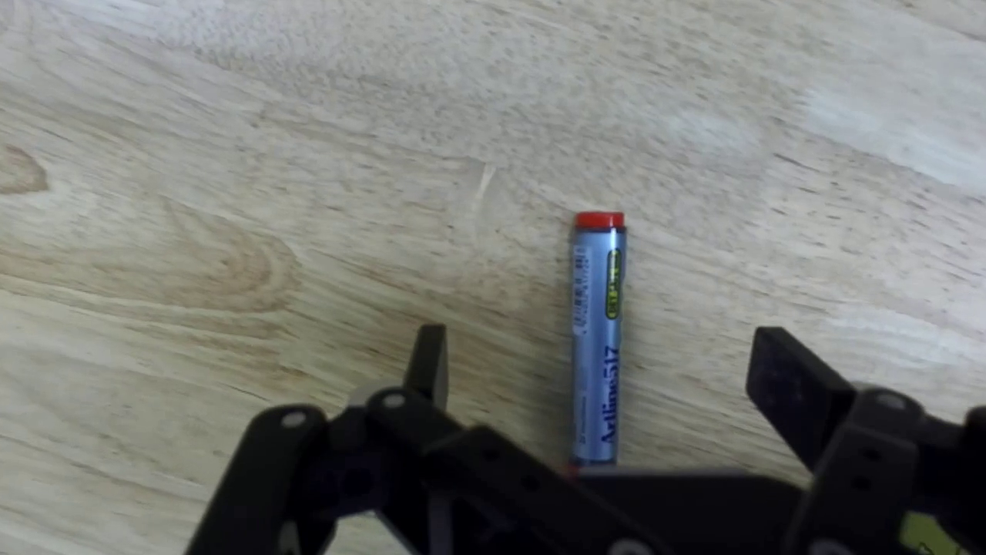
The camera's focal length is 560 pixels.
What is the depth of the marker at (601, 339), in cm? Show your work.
True span ≈ 1.7 cm
Opposite edges: (573, 339), (621, 339)
Span in the image = 621 − 573 = 48 px
Distance from the camera = focal length × true span / span in the image = 560 × 1.7 / 48 = 19.8 cm
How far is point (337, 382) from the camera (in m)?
0.22
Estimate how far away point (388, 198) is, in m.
0.21
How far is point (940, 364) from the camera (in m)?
0.22
